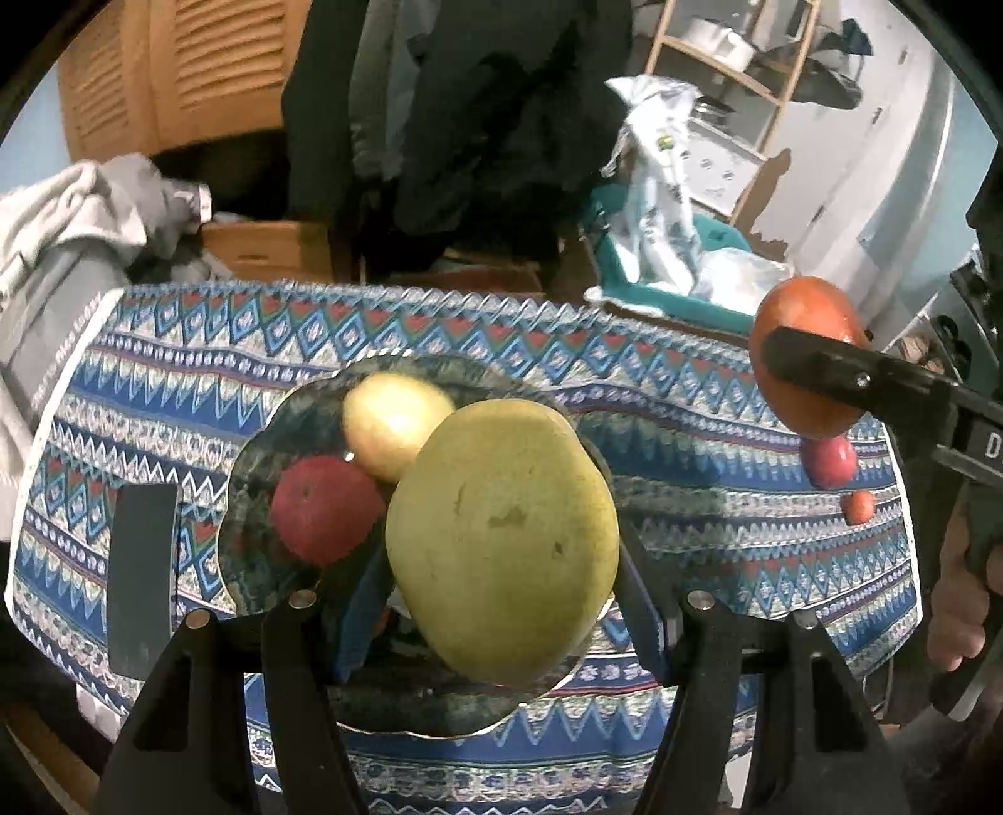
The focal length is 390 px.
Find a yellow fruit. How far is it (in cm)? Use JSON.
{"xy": [392, 424], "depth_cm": 22.0}
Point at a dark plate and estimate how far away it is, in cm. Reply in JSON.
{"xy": [251, 552], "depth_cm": 19.6}
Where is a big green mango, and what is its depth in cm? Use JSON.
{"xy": [502, 540], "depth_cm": 7.9}
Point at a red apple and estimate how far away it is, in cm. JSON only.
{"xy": [323, 508], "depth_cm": 19.3}
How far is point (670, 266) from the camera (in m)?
0.50
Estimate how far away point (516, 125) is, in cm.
43.6
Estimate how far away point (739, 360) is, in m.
0.37
